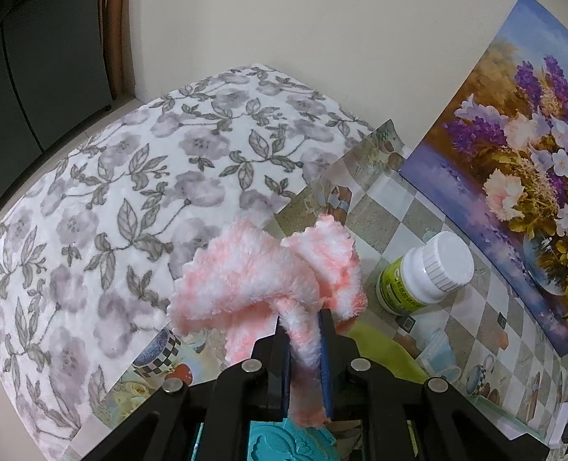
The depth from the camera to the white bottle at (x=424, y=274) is 0.184m.
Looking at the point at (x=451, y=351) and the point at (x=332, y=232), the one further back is the point at (x=451, y=351).
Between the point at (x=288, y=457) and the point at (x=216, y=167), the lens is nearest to the point at (x=288, y=457).
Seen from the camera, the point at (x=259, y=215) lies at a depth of 0.277m.
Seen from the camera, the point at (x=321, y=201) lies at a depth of 0.289m.
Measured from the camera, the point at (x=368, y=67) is 0.366m away.
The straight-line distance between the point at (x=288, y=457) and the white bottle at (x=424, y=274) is 0.170m.
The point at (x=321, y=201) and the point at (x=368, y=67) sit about 0.290m from each other.
